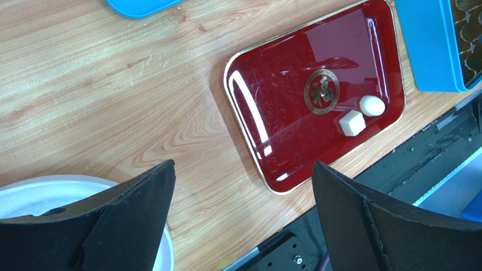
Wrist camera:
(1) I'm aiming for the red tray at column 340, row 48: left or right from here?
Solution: My answer: right.
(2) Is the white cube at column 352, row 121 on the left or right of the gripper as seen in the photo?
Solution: Right, no doubt.
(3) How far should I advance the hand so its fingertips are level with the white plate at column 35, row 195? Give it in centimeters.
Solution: Around 0.6cm forward.
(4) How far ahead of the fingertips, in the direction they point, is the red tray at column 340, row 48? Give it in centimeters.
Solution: It's 19.7cm.
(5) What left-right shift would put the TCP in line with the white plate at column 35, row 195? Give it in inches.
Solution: About 6.6in left.
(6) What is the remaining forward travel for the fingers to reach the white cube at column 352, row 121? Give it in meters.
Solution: About 0.133m along the axis.
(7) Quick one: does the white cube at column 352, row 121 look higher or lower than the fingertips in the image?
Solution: The white cube at column 352, row 121 is higher in the image.
